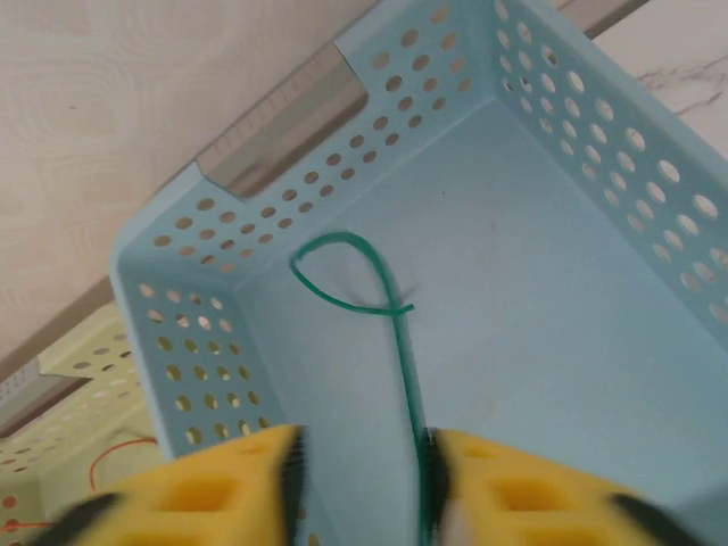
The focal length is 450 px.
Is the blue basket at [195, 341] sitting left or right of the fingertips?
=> left
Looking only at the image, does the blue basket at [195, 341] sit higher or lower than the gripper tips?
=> higher
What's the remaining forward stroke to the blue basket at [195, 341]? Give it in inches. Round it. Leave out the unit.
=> 4
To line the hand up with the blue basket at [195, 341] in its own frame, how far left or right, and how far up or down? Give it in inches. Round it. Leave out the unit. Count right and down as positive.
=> (-3, 2)
